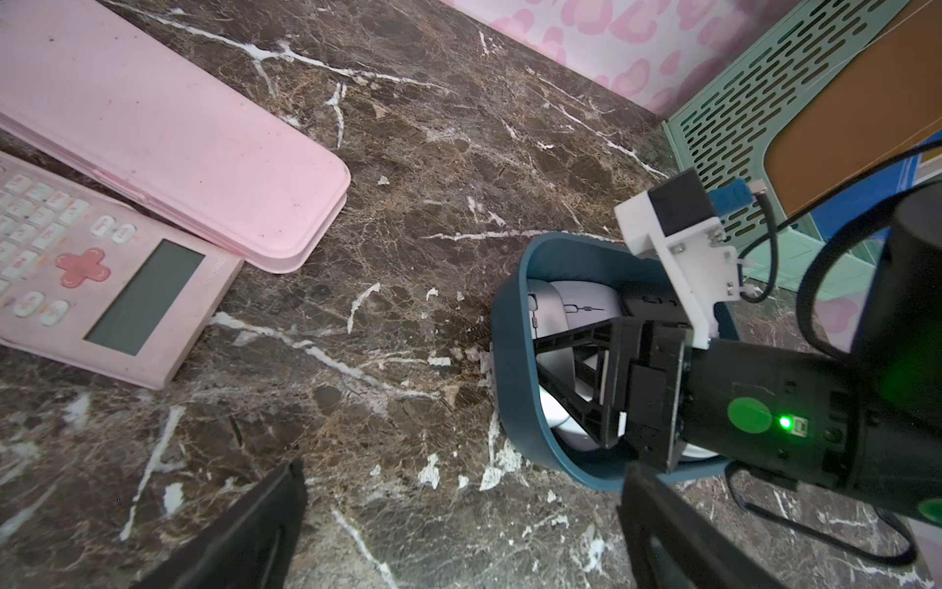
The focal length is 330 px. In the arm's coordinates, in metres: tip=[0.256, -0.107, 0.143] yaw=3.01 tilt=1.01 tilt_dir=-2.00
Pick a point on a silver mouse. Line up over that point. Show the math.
Silver mouse: pixel (547, 310)
Going straight down, the gripper lands at: (371, 477)
Gap right in the image ≈ 0.121 m
Gap up in the image ≈ 0.112 m
Image right, in the arm's axes = (cos(yaw), sin(yaw)) = (cos(3.01), sin(3.01)) = (-0.991, 0.131)
Image up, in the arm's axes = (-sin(yaw), cos(yaw)) = (-0.131, -0.991)
Move = gap right · image right + gap up · image up = 0.121 · (-0.991, 0.131) + 0.112 · (-0.131, -0.991) = (-0.135, -0.095) m
Target = tip + move = (0.256, -0.107) + (-0.135, -0.095) = (0.121, -0.202) m
Distance to move = √((-0.135)² + (-0.095)²) = 0.165 m
Lined up to begin with (within 0.02 m)? 0.165 ≥ 0.02, so no
